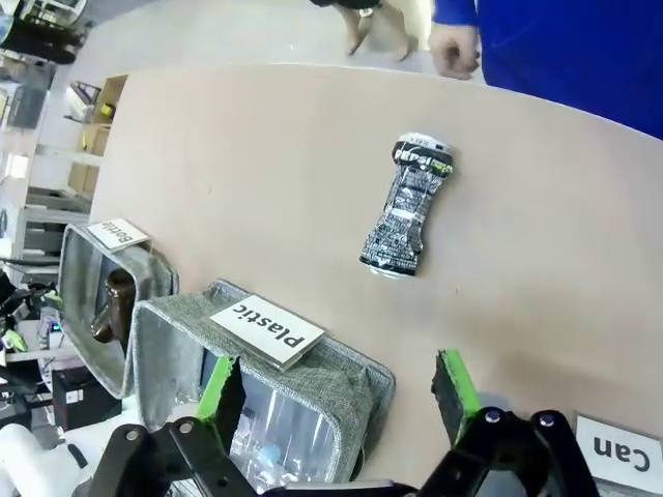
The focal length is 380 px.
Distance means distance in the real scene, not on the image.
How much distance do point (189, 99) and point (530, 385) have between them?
618mm

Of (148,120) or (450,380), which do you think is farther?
(148,120)

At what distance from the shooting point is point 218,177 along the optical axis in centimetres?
50.2

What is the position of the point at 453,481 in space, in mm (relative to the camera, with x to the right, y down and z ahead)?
(29, 54, 74)

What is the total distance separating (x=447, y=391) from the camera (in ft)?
0.407

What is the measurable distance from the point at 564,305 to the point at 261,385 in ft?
1.183

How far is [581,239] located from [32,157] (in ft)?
7.614

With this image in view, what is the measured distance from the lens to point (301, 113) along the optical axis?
43.8cm

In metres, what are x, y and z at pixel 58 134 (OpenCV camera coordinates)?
(-2.895, -1.295, 3.064)

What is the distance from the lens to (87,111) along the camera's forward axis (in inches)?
98.98

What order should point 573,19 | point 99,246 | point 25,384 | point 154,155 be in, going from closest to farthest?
point 573,19 < point 99,246 < point 154,155 < point 25,384

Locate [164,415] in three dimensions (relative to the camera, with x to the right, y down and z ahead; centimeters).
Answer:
(-24.4, 23.3, 47.4)

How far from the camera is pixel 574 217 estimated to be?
11.59 inches

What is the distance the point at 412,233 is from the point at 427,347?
11.8 cm

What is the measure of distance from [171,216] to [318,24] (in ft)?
4.673

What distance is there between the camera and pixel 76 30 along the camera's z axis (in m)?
3.242

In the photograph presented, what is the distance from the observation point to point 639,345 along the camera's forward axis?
257 millimetres

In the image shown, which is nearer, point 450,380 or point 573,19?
point 450,380

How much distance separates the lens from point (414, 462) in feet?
1.178

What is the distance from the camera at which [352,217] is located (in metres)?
0.403

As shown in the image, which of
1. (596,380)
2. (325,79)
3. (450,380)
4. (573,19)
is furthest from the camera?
(325,79)

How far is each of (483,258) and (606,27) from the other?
25.1cm

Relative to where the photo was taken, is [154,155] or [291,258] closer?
[291,258]
